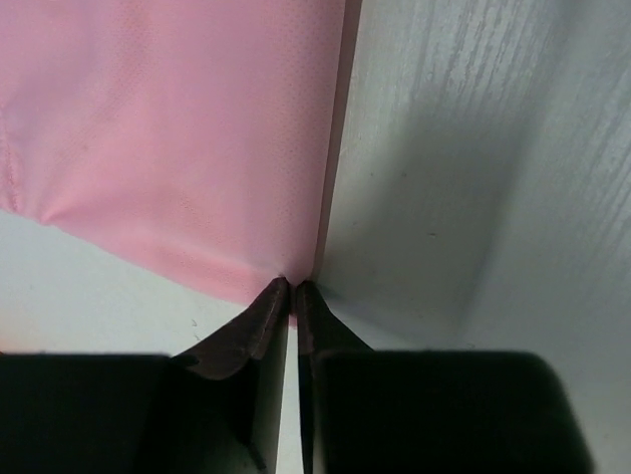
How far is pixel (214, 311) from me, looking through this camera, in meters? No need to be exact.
~0.19 m

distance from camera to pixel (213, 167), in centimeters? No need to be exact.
~15 cm

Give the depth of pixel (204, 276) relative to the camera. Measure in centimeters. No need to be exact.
~18 cm

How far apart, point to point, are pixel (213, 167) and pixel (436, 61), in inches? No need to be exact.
~3 in

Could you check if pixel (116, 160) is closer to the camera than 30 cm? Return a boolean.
true

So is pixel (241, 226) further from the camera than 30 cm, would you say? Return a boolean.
false

